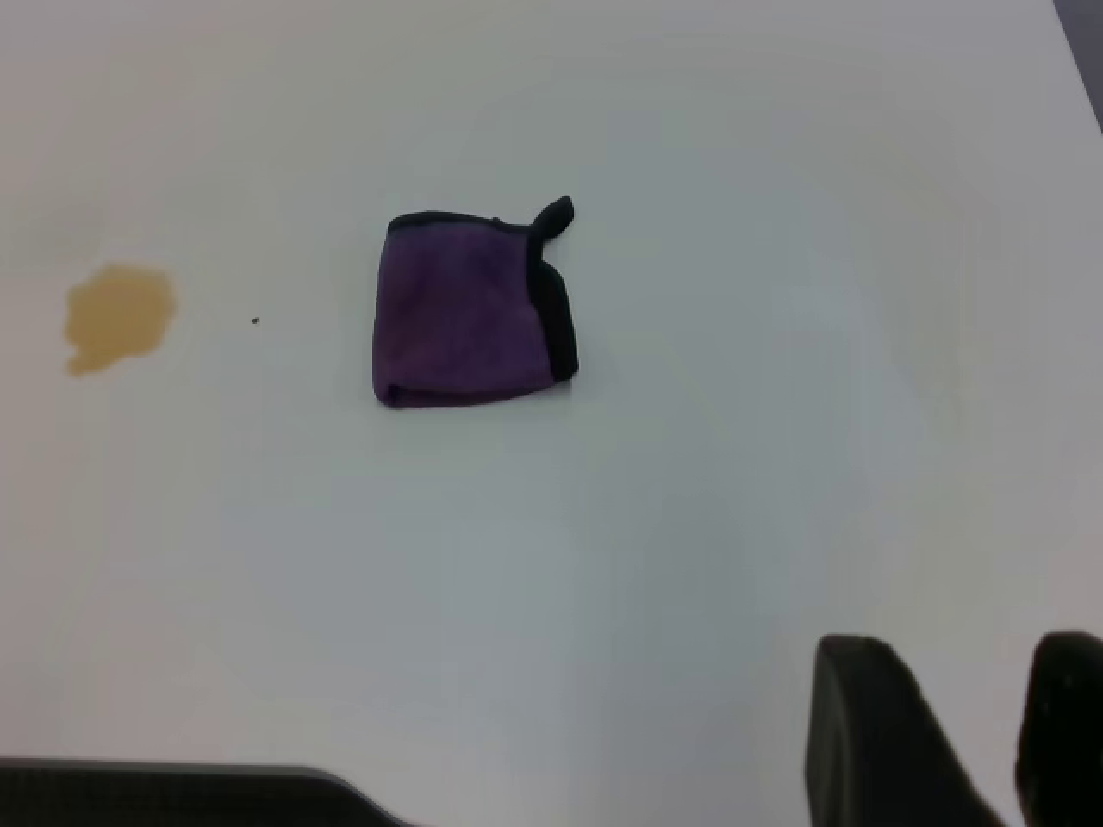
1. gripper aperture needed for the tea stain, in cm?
5.7 centimetres
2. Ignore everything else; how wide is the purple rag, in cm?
10.7 centimetres
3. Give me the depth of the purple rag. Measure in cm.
57.8 centimetres
